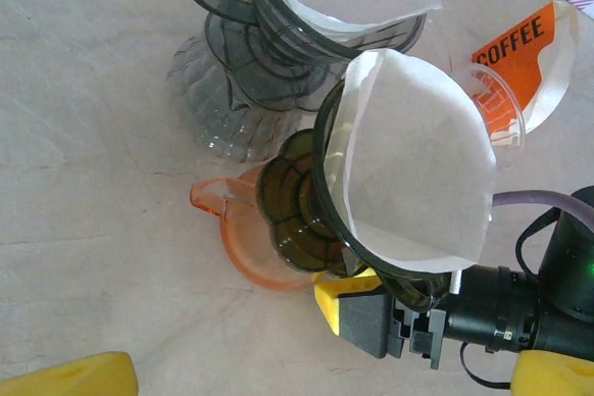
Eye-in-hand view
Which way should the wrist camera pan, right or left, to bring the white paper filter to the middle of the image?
right
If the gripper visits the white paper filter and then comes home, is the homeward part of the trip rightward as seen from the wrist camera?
no
